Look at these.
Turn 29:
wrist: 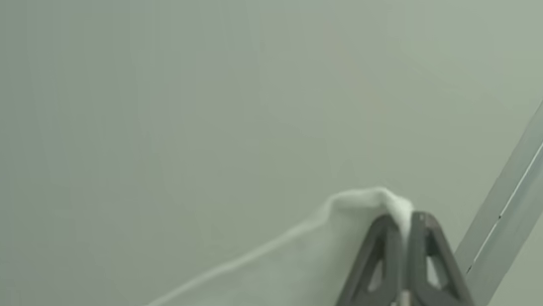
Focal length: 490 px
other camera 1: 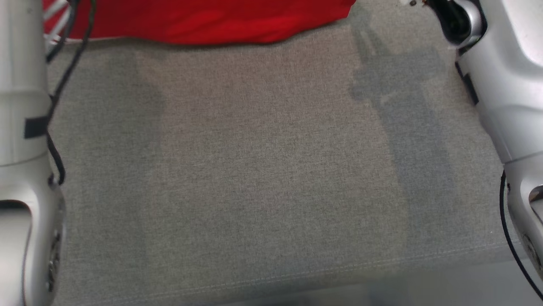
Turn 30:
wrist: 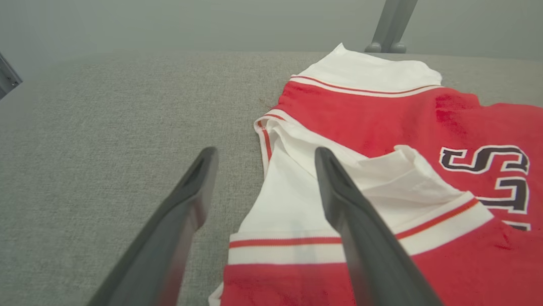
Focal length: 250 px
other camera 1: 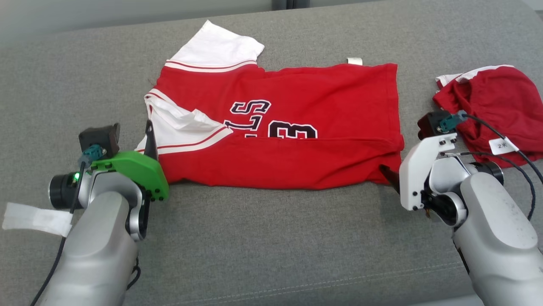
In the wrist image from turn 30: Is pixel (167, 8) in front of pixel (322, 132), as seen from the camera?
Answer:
No
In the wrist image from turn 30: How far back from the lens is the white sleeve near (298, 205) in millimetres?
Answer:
161
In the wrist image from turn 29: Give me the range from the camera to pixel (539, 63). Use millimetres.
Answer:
506
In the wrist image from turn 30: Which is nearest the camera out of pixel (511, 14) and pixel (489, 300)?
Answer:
pixel (489, 300)
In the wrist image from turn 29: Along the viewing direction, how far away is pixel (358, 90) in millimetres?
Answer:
500
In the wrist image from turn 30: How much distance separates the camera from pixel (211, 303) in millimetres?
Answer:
133
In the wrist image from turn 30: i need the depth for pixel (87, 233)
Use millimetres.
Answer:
154
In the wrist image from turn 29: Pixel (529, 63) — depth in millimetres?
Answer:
506
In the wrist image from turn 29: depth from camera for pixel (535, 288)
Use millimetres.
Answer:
531
